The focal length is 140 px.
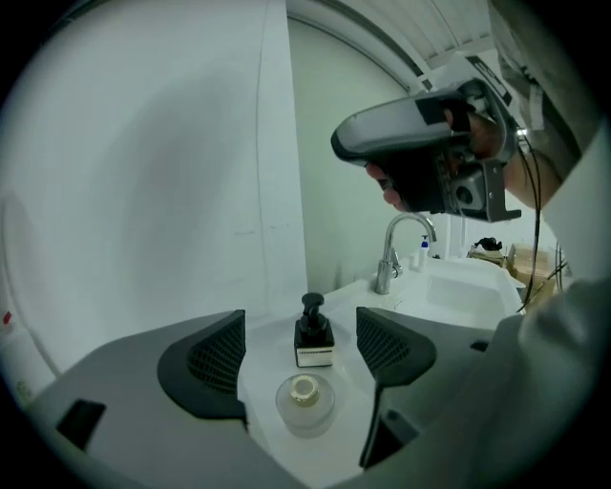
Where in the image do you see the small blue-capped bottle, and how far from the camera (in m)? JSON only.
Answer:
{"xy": [422, 253], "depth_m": 0.550}

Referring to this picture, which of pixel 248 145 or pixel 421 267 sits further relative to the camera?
pixel 421 267

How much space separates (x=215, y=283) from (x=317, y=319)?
0.677 ft

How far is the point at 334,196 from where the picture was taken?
541 millimetres

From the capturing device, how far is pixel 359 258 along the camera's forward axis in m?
0.63

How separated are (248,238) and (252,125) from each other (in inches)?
9.66

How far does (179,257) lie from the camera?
0.709 ft

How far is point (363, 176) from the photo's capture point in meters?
0.61

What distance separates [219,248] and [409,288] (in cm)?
59.7

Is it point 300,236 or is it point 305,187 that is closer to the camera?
point 300,236

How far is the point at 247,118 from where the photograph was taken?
9.54 inches

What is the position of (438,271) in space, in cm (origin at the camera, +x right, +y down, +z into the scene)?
(62.9, 13.8, 53.3)

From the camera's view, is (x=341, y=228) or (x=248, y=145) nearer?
(x=248, y=145)

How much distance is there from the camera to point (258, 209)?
0.28 m

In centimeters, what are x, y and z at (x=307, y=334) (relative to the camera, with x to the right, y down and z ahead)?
(0.3, 15.9, 22.4)

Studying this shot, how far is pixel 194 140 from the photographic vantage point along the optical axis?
0.665ft

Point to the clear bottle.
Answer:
(305, 402)

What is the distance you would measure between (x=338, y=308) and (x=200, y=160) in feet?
1.53

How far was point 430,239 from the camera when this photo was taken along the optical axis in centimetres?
29.4
